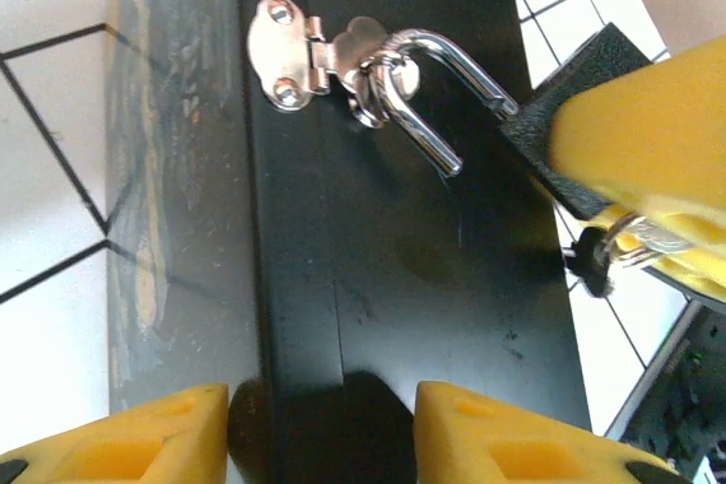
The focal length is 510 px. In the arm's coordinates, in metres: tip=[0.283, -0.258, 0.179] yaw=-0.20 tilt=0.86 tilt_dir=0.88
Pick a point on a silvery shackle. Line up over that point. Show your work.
Silvery shackle: at (456, 56)
Spot straight below the gripper: (323, 407)
Offset right in the image ≈ 0.024 m
Offset up in the image ≈ 0.073 m
Image right, in the arm's axes = (cos(yaw), sin(yaw)) = (cos(-0.20), sin(-0.20)) = (0.980, -0.199)
Image up, in the arm's axes = (-sin(yaw), cos(yaw)) = (0.199, 0.980)
Move = offset right × image right + offset up × image up = 0.024 × (0.980, -0.199) + 0.073 × (0.199, 0.980) = (0.038, 0.067) m
Target = tip + move = (0.283, -0.258) + (0.038, 0.067) = (0.321, -0.191) m
Length of the move = √(0.038² + 0.067²) = 0.077 m
Lined up already (within 0.02 m)? 0.077 ≥ 0.02, so no
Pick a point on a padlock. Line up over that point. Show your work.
Padlock: at (527, 130)
Spot straight below the gripper: (323, 407)
Offset right in the image ≈ 0.034 m
Offset up in the image ≈ 0.054 m
Image right, in the arm's axes = (cos(yaw), sin(yaw)) = (cos(-0.20), sin(-0.20)) = (0.980, -0.199)
Image up, in the arm's axes = (-sin(yaw), cos(yaw)) = (0.199, 0.980)
Move = offset right × image right + offset up × image up = 0.034 × (0.980, -0.199) + 0.054 × (0.199, 0.980) = (0.044, 0.046) m
Target = tip + move = (0.283, -0.258) + (0.044, 0.046) = (0.327, -0.212) m
Length of the move = √(0.044² + 0.046²) = 0.064 m
Lined up already (within 0.02 m)? 0.064 ≥ 0.02, so no
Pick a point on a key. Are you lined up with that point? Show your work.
Key: at (631, 240)
Spot straight below the gripper: (323, 407)
Offset right in the image ≈ 0.060 m
Offset up in the image ≈ 0.033 m
Image right, in the arm's axes = (cos(yaw), sin(yaw)) = (cos(-0.20), sin(-0.20)) = (0.980, -0.199)
Image up, in the arm's axes = (-sin(yaw), cos(yaw)) = (0.199, 0.980)
Move = offset right × image right + offset up × image up = 0.060 × (0.980, -0.199) + 0.033 × (0.199, 0.980) = (0.065, 0.020) m
Target = tip + move = (0.283, -0.258) + (0.065, 0.020) = (0.348, -0.238) m
Length of the move = √(0.065² + 0.020²) = 0.068 m
Lined up (within 0.02 m)? 0.068 ≥ 0.02, so no
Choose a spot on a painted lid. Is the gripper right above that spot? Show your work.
Painted lid: at (172, 172)
Spot straight below the gripper: (323, 407)
Offset right in the image ≈ -0.023 m
Offset up in the image ≈ 0.057 m
Image right, in the arm's axes = (cos(yaw), sin(yaw)) = (cos(-0.20), sin(-0.20)) = (0.980, -0.199)
Image up, in the arm's axes = (-sin(yaw), cos(yaw)) = (0.199, 0.980)
Move = offset right × image right + offset up × image up = -0.023 × (0.980, -0.199) + 0.057 × (0.199, 0.980) = (-0.011, 0.060) m
Target = tip + move = (0.283, -0.258) + (-0.011, 0.060) = (0.272, -0.198) m
Length of the move = √((-0.011)² + 0.060²) = 0.061 m
Lined up (within 0.02 m)? 0.061 ≥ 0.02, so no
